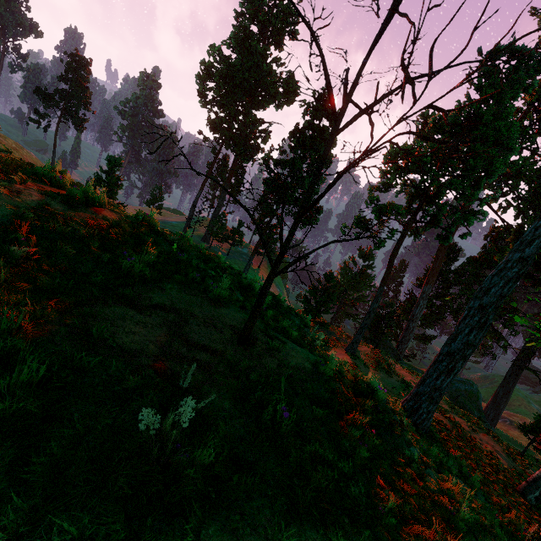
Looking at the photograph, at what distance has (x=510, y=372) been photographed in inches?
1460

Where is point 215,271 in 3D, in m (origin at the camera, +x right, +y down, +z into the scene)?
(-1.53, 0.03, 7.46)

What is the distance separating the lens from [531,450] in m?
35.0

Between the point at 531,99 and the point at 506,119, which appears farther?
the point at 531,99

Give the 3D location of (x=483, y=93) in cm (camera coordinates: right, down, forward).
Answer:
(1370, -1136, 1736)

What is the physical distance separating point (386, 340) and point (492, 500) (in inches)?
1093

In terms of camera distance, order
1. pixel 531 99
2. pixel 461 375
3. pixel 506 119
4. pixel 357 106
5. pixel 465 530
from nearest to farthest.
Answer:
pixel 357 106 → pixel 465 530 → pixel 506 119 → pixel 531 99 → pixel 461 375

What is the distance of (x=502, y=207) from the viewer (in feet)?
143

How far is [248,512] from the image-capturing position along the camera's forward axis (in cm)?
224

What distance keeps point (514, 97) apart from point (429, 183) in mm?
8309

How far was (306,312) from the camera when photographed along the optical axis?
22.1m

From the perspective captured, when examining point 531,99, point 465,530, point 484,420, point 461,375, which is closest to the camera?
point 465,530

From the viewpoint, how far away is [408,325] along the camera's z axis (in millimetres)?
39375

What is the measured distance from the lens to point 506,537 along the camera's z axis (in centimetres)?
720

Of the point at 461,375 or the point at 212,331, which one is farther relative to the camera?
the point at 461,375

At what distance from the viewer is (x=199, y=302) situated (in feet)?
16.6

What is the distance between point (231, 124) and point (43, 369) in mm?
46178

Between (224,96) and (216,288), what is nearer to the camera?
(216,288)

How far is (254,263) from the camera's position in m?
51.8

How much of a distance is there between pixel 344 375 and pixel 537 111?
164 ft

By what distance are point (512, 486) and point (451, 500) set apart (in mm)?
10939

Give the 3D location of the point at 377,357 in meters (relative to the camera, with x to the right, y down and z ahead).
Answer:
(9.15, 7.42, 23.16)

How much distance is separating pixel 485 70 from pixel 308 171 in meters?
15.9
